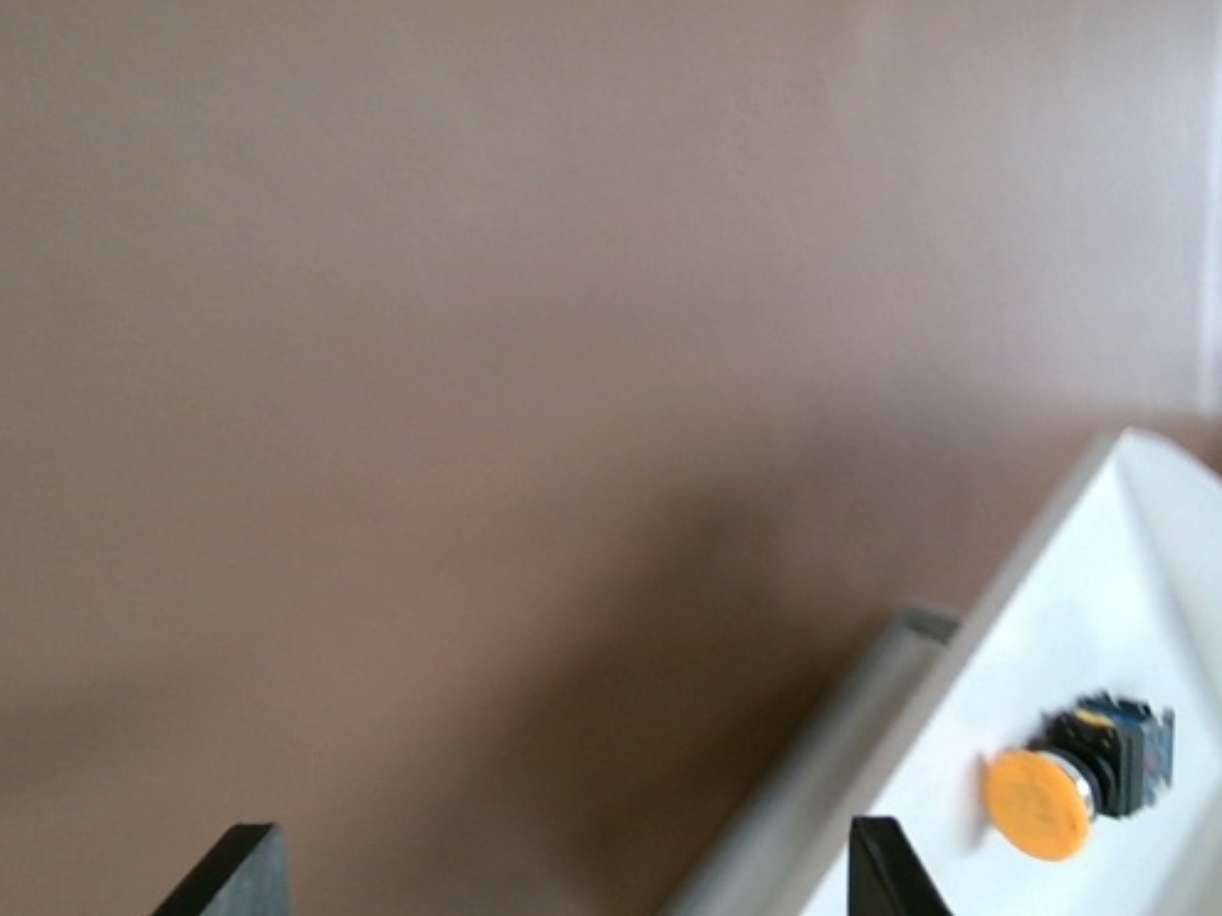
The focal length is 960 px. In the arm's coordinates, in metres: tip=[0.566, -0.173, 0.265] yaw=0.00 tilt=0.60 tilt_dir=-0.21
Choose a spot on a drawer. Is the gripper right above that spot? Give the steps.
Drawer: at (1168, 593)
Where the gripper would land: (234, 526)
Offset right in the picture ~ 0.409 m
Offset up in the picture ~ -0.068 m
Picture right, in the arm's axes = (cos(yaw), sin(yaw)) = (cos(0.00), sin(0.00)) = (1.000, 0.000)
Picture up, in the arm's axes = (-sin(yaw), cos(yaw)) = (0.000, 1.000)
Move = offset right * picture right + offset up * picture up = 0.409 * (1.000, 0.000) + (-0.068) * (0.000, 1.000) = (0.409, -0.068) m
Target = tip + move = (0.566, -0.173) + (0.409, -0.068) = (0.975, -0.241) m
Length of the move = sqrt(0.409**2 + (-0.068)**2) = 0.415 m
Lined up (within 0.02 m)? 0.415 >= 0.02, so no
